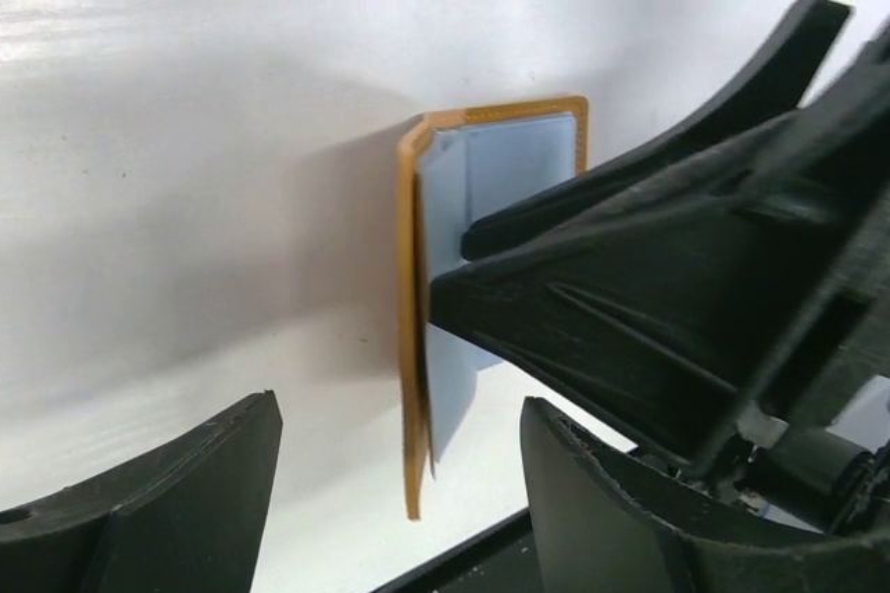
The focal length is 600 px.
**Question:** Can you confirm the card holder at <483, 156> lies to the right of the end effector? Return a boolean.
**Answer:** True

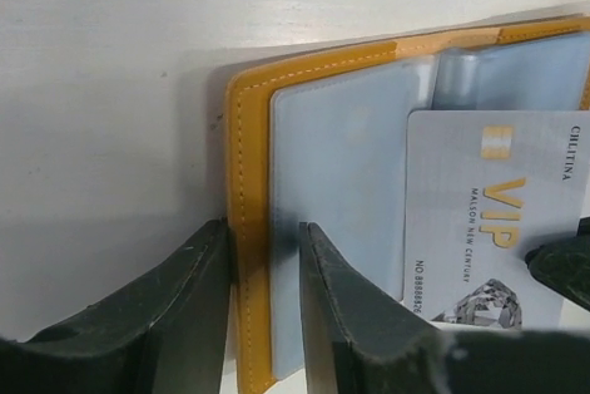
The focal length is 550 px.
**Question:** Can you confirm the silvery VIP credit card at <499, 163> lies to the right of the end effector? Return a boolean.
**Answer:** True

